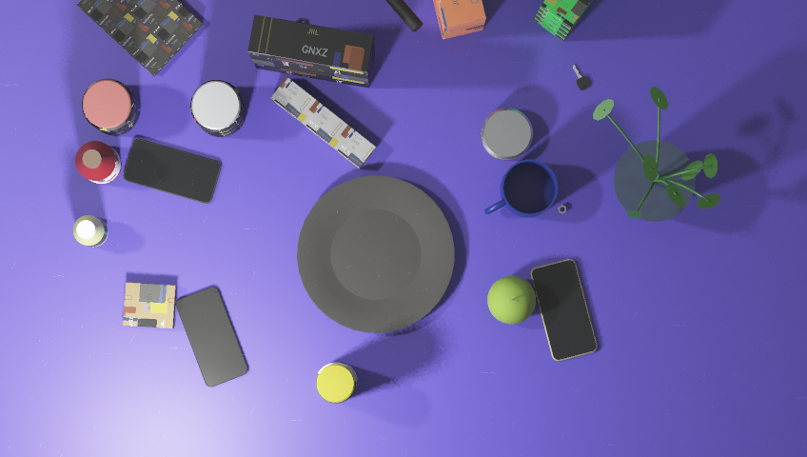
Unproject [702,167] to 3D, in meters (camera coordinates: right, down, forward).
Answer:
(0.473, -0.097, 4.650)

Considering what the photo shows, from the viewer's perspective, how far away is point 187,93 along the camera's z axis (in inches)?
191.63

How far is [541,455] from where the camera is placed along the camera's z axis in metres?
4.849

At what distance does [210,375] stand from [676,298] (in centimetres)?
77.8

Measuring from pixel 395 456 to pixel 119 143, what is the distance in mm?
689

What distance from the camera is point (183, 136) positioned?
15.961 ft

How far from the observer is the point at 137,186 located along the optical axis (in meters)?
4.862

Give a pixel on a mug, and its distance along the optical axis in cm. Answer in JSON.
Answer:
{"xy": [526, 188], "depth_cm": 486.0}

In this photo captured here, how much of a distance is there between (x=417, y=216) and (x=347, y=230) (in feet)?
0.384

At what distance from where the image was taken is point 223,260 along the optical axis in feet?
15.939

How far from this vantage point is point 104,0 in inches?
190.98

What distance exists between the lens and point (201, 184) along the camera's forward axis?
191.10 inches

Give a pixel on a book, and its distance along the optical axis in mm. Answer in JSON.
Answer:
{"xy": [145, 28], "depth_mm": 4850}

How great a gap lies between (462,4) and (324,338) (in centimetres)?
60.9

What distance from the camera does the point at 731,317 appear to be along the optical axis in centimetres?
485.8

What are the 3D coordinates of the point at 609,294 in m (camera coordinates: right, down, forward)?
(0.340, 0.109, 4.859)
